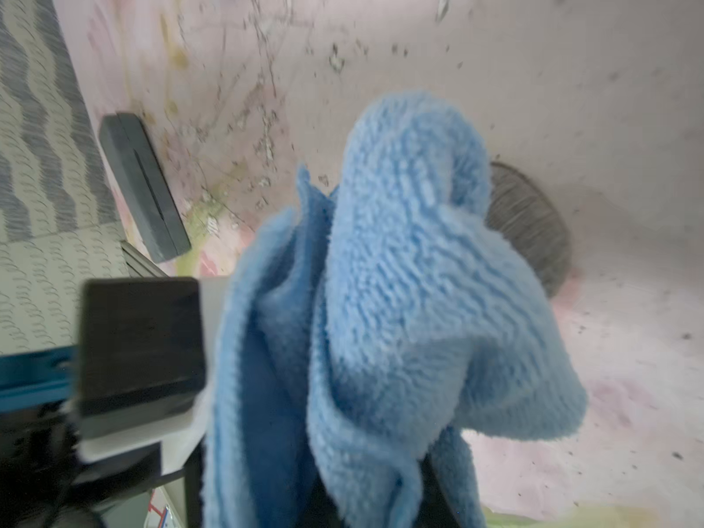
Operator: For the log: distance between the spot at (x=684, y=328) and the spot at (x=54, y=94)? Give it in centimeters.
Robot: 75.0 cm.
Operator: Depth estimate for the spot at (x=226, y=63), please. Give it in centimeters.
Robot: 22.9 cm.
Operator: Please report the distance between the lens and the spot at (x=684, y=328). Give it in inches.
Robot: 4.0 in.
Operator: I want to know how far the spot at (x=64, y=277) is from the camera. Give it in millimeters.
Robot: 563 mm.
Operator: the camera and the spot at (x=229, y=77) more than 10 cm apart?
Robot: Yes.
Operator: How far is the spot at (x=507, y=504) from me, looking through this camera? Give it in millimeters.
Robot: 183 mm.
